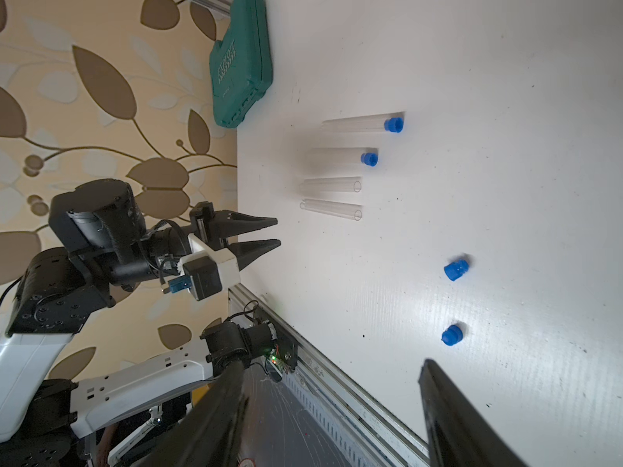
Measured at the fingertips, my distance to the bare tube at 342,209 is 31.6 cm.
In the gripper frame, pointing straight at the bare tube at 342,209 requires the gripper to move down.
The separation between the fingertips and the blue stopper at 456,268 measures 21.3 cm.
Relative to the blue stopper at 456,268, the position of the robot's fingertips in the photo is lower.
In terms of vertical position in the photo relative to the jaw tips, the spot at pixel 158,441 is further down.
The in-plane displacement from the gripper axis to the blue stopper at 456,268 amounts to 12.9 cm right and 6.3 cm down.
